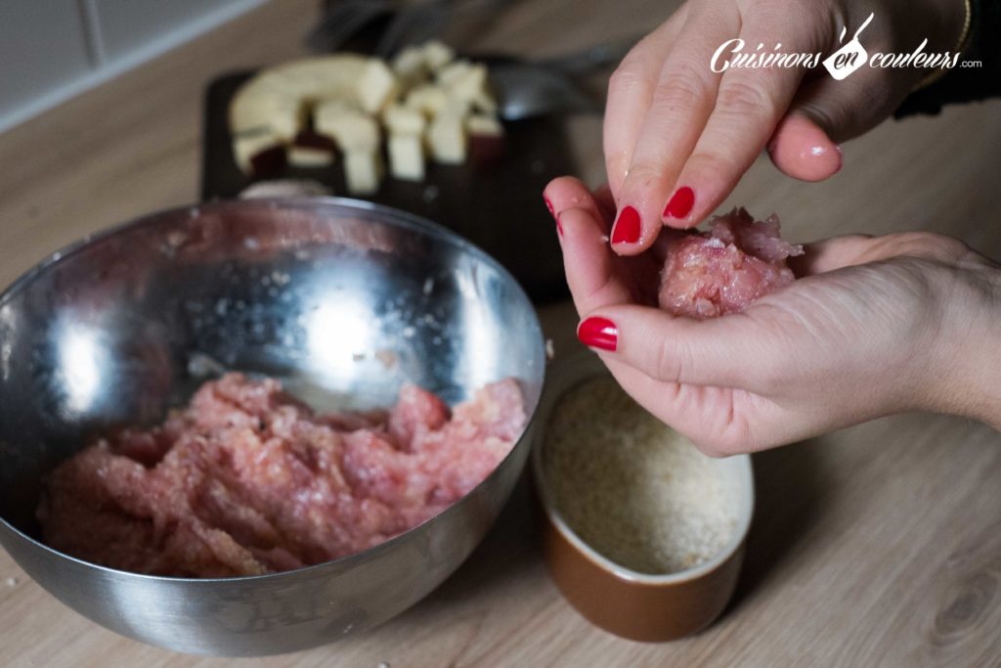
Operator: Which is further into the scene, the brown ceramic bowl at (x=618, y=582) or the dark cutting board?
A) the brown ceramic bowl B) the dark cutting board
Robot: B)
Operator: Looking at this photo, what's the depth of the spot at pixel (x=42, y=308)?
A) 26 inches B) 51 inches
Robot: A)
Operator: How far back from the lens is the spot at pixel (x=852, y=393)?
A) 23 inches B) 15 inches
Robot: A)
